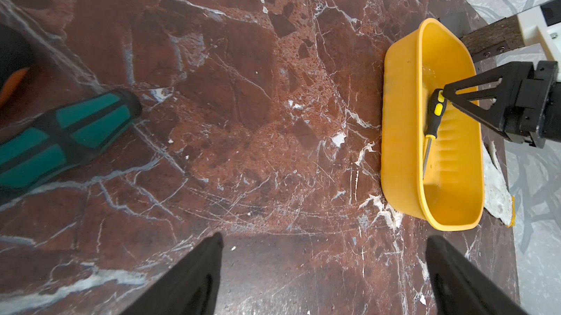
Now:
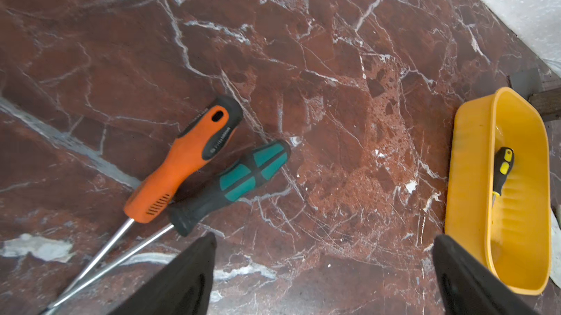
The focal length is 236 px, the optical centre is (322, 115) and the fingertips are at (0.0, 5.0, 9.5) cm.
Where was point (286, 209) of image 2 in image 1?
[155, 187]
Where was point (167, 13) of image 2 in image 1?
out of view
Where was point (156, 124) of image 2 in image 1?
out of view
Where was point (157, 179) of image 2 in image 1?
out of view
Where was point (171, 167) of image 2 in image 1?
out of view
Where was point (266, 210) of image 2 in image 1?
[116, 194]
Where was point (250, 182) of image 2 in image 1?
[52, 153]
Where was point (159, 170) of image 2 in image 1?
out of view
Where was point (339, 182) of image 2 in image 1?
[238, 144]
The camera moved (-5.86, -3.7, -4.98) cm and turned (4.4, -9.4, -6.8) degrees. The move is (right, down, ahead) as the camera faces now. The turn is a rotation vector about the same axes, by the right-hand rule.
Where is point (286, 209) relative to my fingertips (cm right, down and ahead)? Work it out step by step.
Same point in image 1: (155, 187)
Lens distortion: small
With the camera's turn undone = (155, 187) rotated by (-4.4, 9.4, 6.8) degrees = (197, 182)
Parallax in x = 197 - 286 = -89 px
Pixels from centre = 197 - 322 = -125 px
Depth = (focal length * move right - pixels from centre * move ahead) / parallax = (236 * (-5.86) - (-125) * (-4.98)) / (-89) = (-1382.96 - 622.5) / (-89) = -2005.46 / (-89) = 22.5 cm
Right of the camera: about -3.4 cm
Down from the camera: about 8.4 cm
From the fingertips = (right, down, depth) - fingertips = (-3.4, 8.4, 22.5) - (0.0, 5.0, 9.5) = (-3.4, 3.4, 13.0) cm
If I closed now, would that point be between the fingertips? no
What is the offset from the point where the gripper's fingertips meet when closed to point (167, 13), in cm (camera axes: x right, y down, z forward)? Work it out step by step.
Same point in image 1: out of view, so can't triangulate
Estimated depth: about 19.8 cm
Right of the camera: about -13.0 cm
Down from the camera: about -8.1 cm
From the fingertips = (right, down, depth) - fingertips = (-13.0, -8.1, 19.8) - (0.0, 5.0, 9.5) = (-13.0, -13.1, 10.3) cm
If I closed now, would that point be between the fingertips? no
